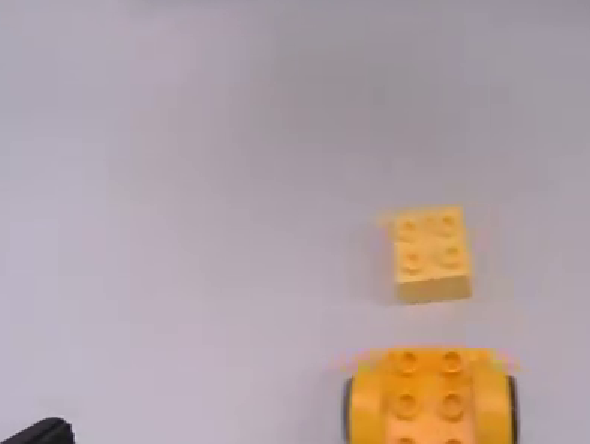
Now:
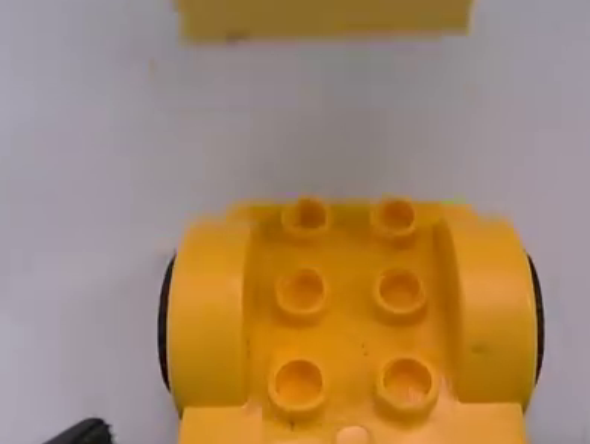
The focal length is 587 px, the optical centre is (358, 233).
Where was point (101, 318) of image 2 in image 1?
[306, 398]
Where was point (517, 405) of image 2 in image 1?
out of view
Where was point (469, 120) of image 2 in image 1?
[508, 263]
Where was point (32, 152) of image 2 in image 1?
[255, 293]
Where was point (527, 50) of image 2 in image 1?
[553, 200]
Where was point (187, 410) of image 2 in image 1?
out of view
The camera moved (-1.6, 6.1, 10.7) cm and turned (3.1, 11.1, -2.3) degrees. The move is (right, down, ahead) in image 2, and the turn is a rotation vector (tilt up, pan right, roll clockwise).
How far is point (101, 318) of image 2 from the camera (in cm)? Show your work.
Same point in image 1: (306, 398)
Lens distortion: small
Corrected for the turn = (306, 398) rotated by (-3.1, -11.1, 2.3) degrees = (178, 435)
Parallax in y = 435 − 318 = 117 px
Pixels from centre = 435 − 233 = 202 px
Depth = (focal length × move down − pixels from centre × move ahead) ÷ parallax = (587 × 6.1 − 202 × 10.7) ÷ 117 = (3580.7 − 2161.4) ÷ 117 = 1419.3 ÷ 117 = 12.1 cm
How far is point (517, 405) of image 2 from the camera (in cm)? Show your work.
Same point in image 1: out of view, so can't triangulate
Depth by eye ≈ 8.8 cm
